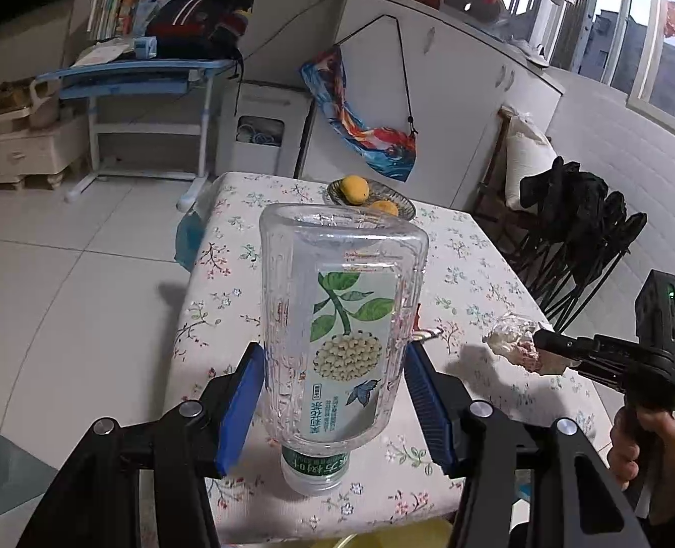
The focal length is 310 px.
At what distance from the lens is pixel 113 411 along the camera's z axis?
50.1cm

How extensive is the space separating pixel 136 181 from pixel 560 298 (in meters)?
1.956

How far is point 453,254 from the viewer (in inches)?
18.84

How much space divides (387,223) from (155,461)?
0.096 metres

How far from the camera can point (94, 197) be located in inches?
39.71

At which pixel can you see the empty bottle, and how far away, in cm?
[342,318], 9.6 cm

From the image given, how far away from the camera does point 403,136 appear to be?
1.202m

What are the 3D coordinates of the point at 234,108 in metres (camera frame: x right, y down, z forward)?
(-0.407, -0.658, 1.061)

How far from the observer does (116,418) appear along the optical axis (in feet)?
1.614

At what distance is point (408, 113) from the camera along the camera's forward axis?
3.837 feet

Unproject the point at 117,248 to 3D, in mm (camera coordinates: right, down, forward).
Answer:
(-737, -83, 850)

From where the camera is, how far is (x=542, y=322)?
40.0 centimetres

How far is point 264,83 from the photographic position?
1.132 metres

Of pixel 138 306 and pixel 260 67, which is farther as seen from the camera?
pixel 260 67

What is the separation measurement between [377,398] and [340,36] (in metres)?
1.250

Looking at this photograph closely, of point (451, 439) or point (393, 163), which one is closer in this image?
point (451, 439)

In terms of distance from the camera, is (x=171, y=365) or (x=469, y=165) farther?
(x=469, y=165)

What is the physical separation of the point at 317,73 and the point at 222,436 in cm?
121.4
